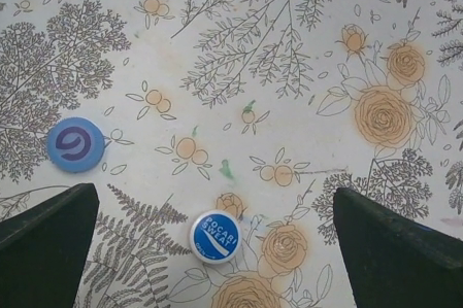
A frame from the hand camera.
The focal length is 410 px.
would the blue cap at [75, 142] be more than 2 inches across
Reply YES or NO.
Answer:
NO
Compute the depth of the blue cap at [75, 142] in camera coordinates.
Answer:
about 8.9 inches
